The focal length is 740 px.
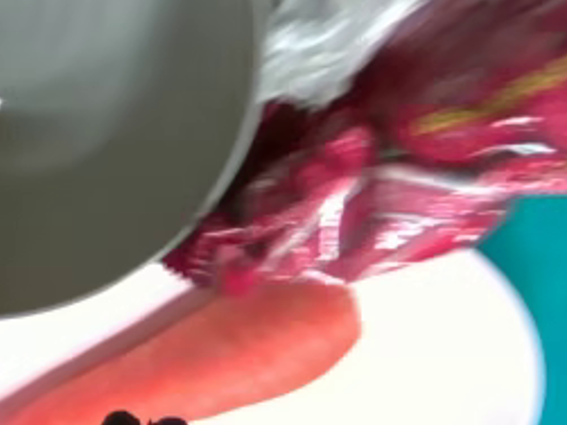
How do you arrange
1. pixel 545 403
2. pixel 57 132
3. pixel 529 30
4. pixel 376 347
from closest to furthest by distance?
pixel 529 30, pixel 57 132, pixel 376 347, pixel 545 403

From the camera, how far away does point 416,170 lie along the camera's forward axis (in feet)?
0.483

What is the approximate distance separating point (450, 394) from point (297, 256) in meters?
0.111

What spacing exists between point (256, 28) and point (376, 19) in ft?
0.091

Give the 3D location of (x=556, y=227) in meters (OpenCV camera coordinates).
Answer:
(0.076, 0.004, 0.228)

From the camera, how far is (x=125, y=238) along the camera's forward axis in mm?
152

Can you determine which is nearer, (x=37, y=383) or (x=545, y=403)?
(x=37, y=383)

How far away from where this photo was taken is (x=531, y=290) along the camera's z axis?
0.240 metres

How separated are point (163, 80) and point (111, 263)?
0.141 ft

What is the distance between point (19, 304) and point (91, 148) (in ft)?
0.132

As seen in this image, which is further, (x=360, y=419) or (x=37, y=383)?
(x=360, y=419)

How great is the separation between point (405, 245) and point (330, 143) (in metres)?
0.027

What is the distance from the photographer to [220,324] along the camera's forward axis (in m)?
0.195

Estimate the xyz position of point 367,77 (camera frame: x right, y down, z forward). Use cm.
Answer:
(1.6, -2.7, 15.2)

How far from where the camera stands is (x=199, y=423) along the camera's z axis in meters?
0.245

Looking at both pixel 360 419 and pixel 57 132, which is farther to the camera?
pixel 360 419

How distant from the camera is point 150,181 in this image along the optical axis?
0.156 meters

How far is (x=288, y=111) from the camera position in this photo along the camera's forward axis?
15.8 cm

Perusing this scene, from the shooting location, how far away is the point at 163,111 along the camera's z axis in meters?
0.161

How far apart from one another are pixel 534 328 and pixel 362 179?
126mm

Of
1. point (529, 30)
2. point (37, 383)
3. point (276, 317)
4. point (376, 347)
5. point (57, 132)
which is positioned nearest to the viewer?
point (529, 30)

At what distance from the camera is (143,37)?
0.524 ft

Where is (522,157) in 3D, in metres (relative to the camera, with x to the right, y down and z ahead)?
(0.043, -0.010, 0.146)
